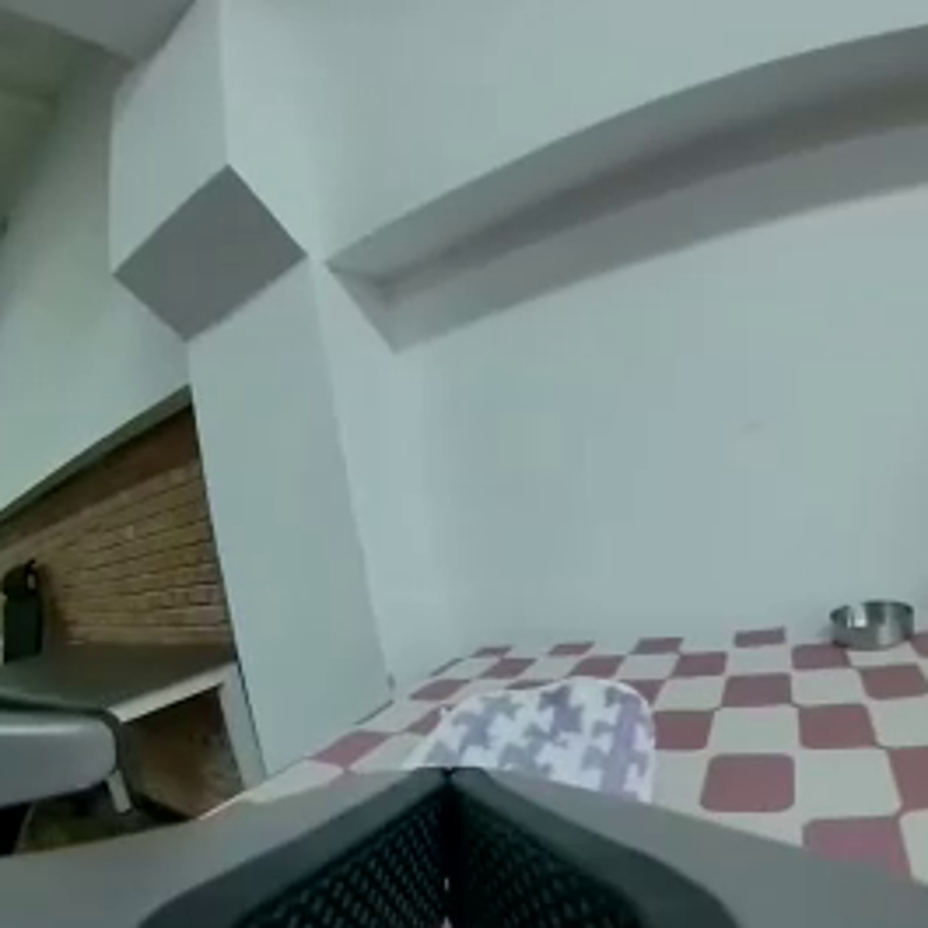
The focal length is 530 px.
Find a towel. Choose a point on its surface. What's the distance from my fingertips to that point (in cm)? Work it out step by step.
Where the fingertips would meet: pixel (412, 757), depth ≈ 10.7 cm
Towel: pixel (548, 730), depth ≈ 39.0 cm
Forward = object depth - fingertip depth = 39.0 - 10.7 = 28.3 cm
Right of the fingertips ≈ 8.8 cm
Down from the fingertips ≈ 12.0 cm
Straight-line distance = √(forward² + right² + down²) = √(28.3² + 8.8² + 12.0²) = 32.0 cm
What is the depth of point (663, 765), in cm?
39.9
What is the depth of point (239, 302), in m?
0.934
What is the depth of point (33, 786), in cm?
12.9
